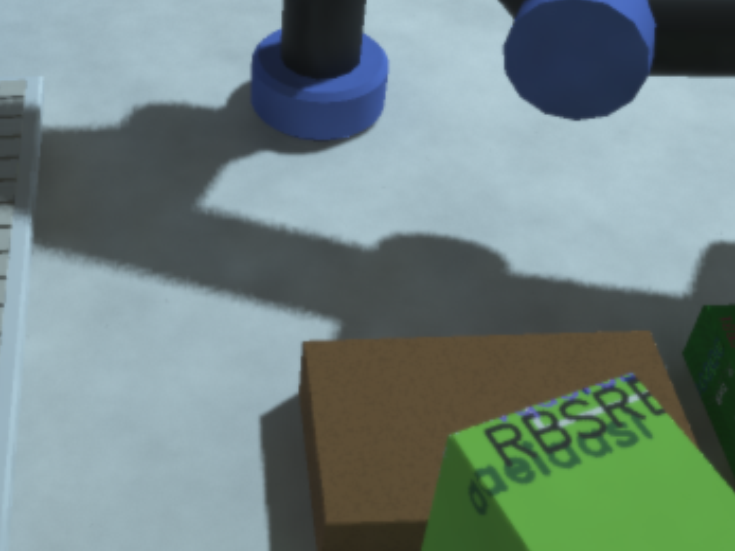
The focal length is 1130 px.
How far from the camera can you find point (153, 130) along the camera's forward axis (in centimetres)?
66.6

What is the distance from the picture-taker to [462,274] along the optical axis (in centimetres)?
60.2

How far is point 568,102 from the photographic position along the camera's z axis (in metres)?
0.525

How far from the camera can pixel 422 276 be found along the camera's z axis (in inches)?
23.55

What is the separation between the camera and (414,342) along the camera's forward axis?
0.514 m

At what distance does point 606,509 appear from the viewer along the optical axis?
30.4 cm
